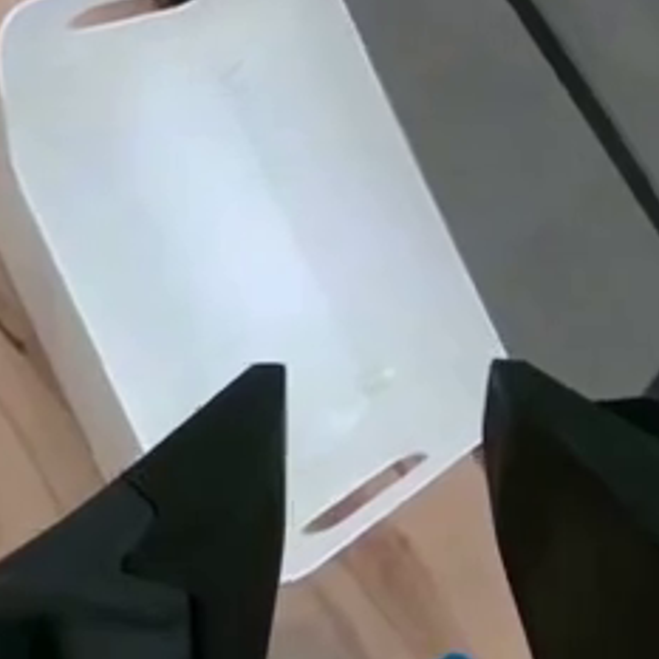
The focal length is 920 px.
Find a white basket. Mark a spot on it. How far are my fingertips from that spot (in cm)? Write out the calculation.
Where the fingertips would meet: at (402, 401), depth ~ 10.9 cm
White basket: at (213, 216), depth ~ 39.4 cm
Forward = object depth - fingertip depth = 39.4 - 10.9 = 28.5 cm
Right of the fingertips ~ -5.3 cm
Down from the fingertips ~ -3.0 cm
Straight-line distance = sqrt(forward**2 + right**2 + down**2) = sqrt(28.5**2 + (-5.3)**2 + (-3.0)**2) = 29.1 cm
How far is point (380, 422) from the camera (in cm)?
36.1
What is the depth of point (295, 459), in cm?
35.6
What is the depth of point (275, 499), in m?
0.095
